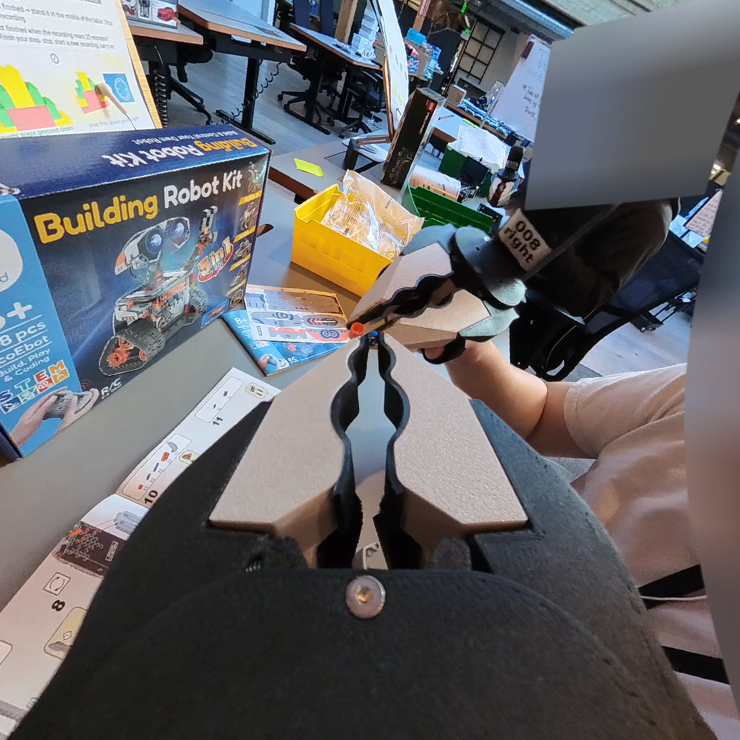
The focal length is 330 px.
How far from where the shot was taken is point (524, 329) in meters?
1.223

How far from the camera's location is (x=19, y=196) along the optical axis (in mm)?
186

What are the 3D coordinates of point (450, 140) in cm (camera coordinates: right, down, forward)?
(41.6, -118.4, 168.2)

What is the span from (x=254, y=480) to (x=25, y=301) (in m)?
0.256

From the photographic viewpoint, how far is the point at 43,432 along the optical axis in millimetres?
296

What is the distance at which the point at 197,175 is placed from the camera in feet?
0.952

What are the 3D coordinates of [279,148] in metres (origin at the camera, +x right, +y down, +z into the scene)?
(-0.832, -2.052, 3.044)

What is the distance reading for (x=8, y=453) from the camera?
0.277m

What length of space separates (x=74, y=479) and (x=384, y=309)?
0.320 metres

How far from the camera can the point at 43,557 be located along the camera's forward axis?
0.258 meters

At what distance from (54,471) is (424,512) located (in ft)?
1.223

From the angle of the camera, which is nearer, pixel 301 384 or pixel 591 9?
pixel 301 384

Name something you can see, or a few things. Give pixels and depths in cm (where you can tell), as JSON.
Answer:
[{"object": "blue robot kit box", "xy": [124, 273], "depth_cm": 27.8}, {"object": "grey table", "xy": [111, 442], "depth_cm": 32.6}, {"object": "instruction sheet", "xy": [174, 454], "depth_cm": 33.3}, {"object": "booklet", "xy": [291, 357], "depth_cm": 47.8}, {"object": "small blue pin", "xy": [373, 337]}]

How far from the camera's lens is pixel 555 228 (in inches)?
8.64

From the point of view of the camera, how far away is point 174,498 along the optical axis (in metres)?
0.070

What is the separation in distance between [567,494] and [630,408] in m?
0.364

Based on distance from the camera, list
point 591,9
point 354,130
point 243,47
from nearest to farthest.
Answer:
point 243,47, point 354,130, point 591,9

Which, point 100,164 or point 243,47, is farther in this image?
point 243,47
